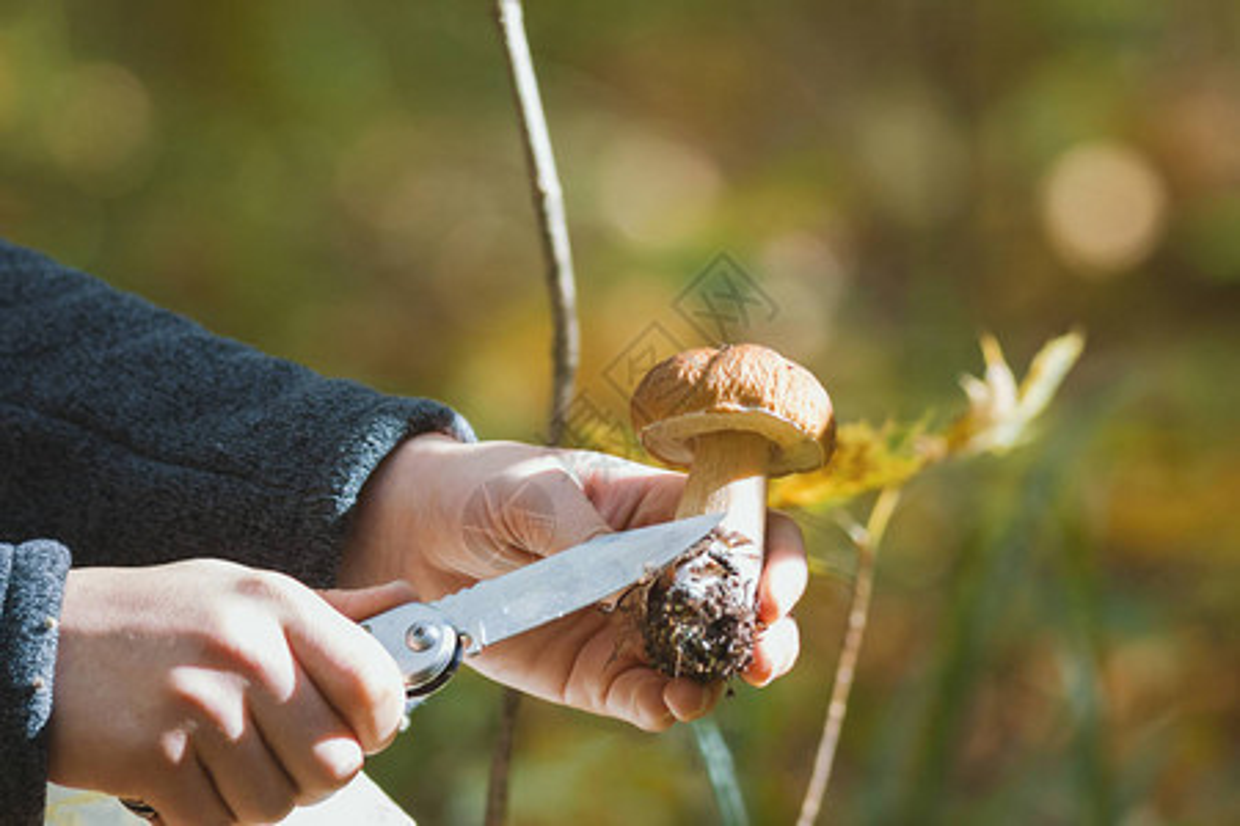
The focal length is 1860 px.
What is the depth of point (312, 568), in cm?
51.7
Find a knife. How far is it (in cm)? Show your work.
Position in the image: (524, 601)
Edges: (392, 656), (720, 516)
Span in the image = √((720 − 392)² + (656 − 516)²) = 357 px
Real span ≈ 8.4 cm
Depth = focal length × real span ÷ span in the image = 1860 × 8.4 ÷ 357 = 43.8 cm
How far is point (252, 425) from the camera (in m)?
0.525
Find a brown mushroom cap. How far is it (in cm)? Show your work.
Position in the image: (734, 406)
Edges: (635, 395), (833, 417)
Span in the image = √((833 − 635)² + (417 − 395)²) = 199 px
Real span ≈ 4.9 cm
Depth = focal length × real span ÷ span in the image = 1860 × 4.9 ÷ 199 = 45.8 cm
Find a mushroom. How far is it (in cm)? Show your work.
Position in the image: (726, 477)
Edges: (695, 675), (748, 345)
Span in the image = √((748 − 695)² + (675 − 345)²) = 334 px
Real span ≈ 8.2 cm
Depth = focal length × real span ÷ span in the image = 1860 × 8.2 ÷ 334 = 45.7 cm
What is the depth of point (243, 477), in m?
0.522
